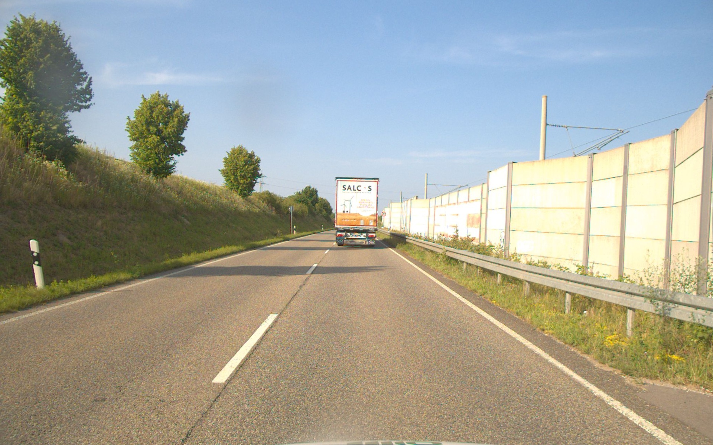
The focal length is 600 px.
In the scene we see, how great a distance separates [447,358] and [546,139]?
2535 centimetres

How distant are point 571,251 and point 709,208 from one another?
39.5 feet

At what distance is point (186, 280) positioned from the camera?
1451 cm

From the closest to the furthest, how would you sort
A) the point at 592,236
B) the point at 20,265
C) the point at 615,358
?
the point at 615,358, the point at 20,265, the point at 592,236

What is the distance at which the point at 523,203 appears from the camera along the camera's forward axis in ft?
89.5

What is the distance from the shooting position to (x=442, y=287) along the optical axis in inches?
569

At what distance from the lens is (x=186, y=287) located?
42.7 ft

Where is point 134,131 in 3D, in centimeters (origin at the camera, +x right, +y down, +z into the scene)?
(-1576, -577, 4154)

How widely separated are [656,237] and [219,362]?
16.1m

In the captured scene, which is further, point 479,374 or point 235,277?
point 235,277

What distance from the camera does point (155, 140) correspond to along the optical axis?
40.1 meters

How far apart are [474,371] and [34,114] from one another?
2485cm

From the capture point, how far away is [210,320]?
29.2ft

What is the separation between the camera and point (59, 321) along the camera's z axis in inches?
327

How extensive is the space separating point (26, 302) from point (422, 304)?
22.4ft

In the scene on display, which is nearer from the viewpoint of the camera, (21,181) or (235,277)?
(235,277)

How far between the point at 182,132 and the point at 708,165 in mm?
35189

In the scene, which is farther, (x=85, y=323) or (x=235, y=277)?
(x=235, y=277)

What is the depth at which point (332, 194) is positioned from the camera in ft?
116

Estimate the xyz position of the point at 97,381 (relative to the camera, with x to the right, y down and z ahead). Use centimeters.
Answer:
(-240, 140, 542)

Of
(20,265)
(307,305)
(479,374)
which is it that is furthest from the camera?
(20,265)

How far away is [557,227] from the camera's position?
991 inches

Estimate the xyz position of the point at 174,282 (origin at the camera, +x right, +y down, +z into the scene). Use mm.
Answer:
(-4313, 1405, 13792)
